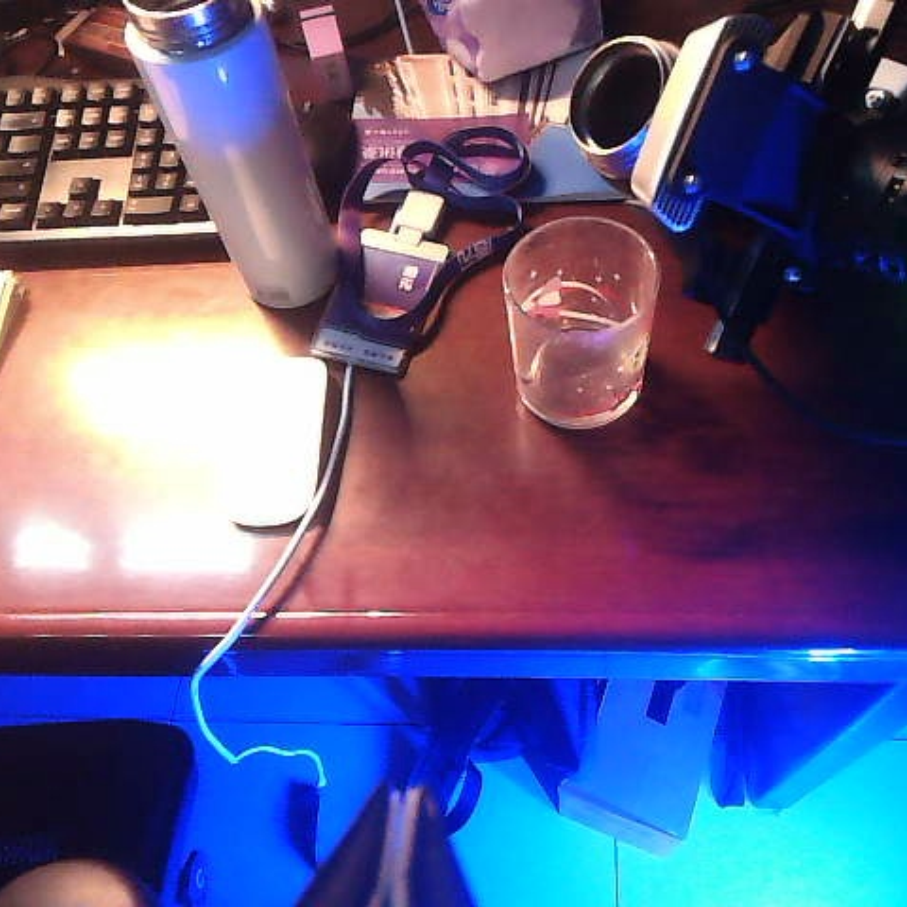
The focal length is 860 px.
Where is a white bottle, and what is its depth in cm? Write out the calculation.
Pixel: (235, 154)
Endpoints: (184, 162), (298, 128)
Span in the image = √((298 − 184)² + (162 − 128)²) = 119 px
Actual span ≈ 6.4 cm
Depth = focal length × actual span / span in the image = 860 × 6.4 / 119 = 46.3 cm
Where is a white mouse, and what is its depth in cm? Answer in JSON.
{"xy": [276, 441], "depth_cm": 49.6}
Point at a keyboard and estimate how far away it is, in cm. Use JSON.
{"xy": [19, 154], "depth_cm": 60.5}
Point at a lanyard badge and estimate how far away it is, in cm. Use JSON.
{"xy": [405, 284], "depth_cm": 54.9}
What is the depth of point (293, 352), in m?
0.538
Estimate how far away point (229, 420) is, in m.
0.515
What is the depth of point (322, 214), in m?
0.528
